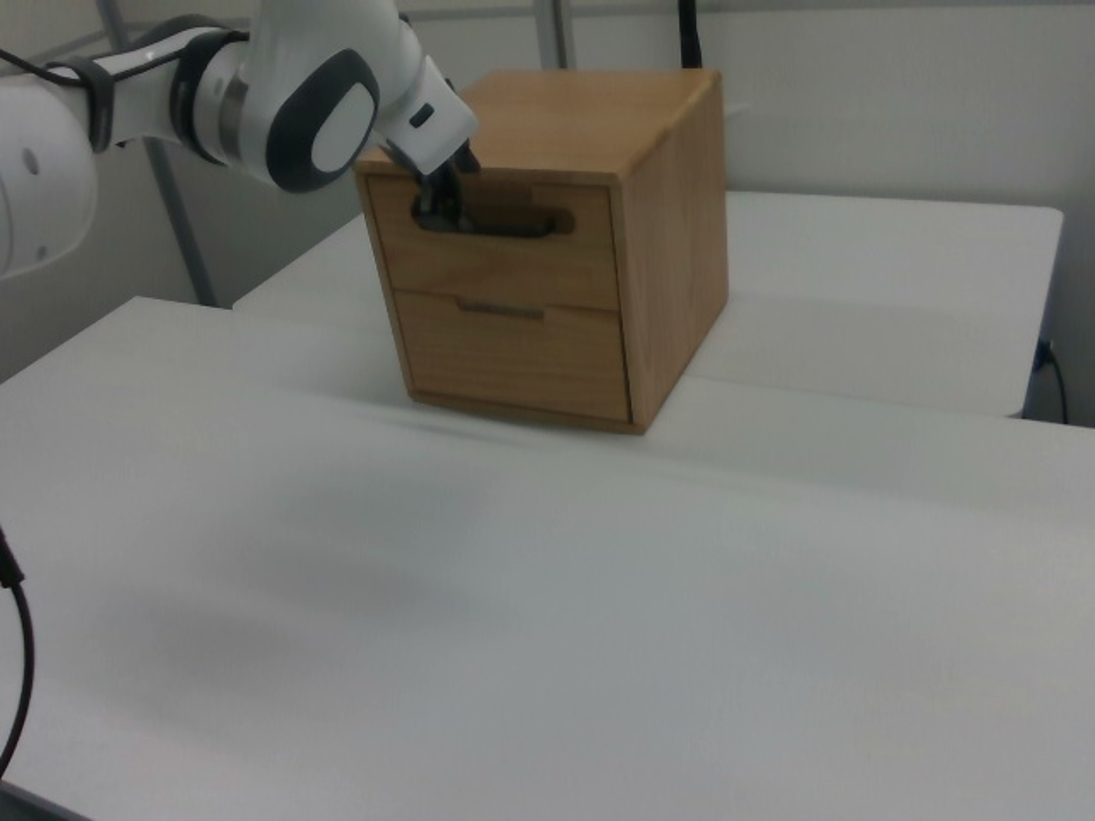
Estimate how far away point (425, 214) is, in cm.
94.8
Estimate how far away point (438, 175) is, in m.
0.951
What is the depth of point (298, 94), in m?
0.739
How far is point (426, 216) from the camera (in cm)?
95.1
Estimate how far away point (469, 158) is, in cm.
104.1
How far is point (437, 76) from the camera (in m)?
0.841
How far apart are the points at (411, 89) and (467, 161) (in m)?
0.215
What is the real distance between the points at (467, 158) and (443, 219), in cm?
11.4
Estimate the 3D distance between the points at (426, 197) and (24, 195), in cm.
41.9
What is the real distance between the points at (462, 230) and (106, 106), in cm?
37.0
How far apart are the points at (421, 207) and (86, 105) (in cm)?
30.6
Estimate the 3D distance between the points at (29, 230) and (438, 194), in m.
0.453
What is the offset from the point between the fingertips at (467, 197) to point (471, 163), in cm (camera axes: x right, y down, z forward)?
0.4, -3.4, -0.3
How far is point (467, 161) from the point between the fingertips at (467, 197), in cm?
3.6
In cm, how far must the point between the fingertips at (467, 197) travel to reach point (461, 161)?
3.6
